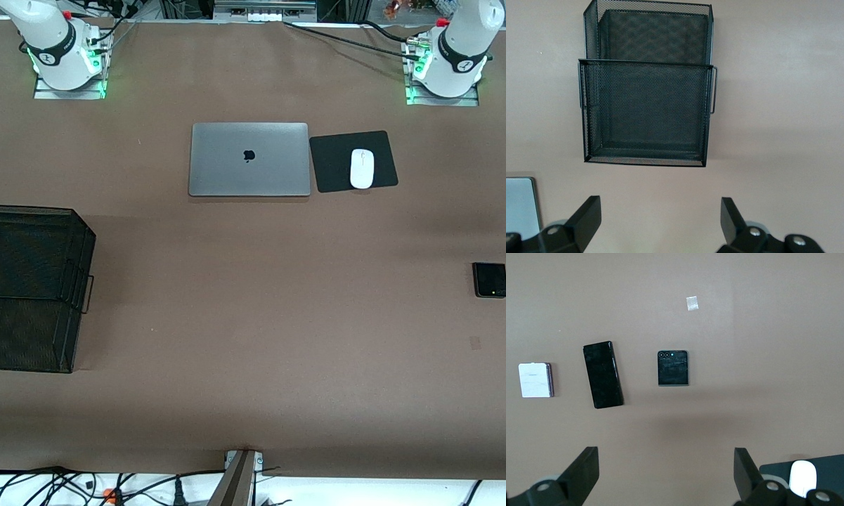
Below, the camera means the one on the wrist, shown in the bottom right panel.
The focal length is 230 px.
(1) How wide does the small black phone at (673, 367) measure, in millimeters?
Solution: Around 72mm.
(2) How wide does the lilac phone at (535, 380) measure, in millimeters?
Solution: Around 82mm.
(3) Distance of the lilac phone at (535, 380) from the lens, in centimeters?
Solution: Around 56.0cm.
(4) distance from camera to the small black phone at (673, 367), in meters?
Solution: Around 0.543m.
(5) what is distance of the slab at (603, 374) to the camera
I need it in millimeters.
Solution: Around 555mm.
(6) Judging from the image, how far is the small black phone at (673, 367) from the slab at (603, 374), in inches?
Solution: Around 6.7in.
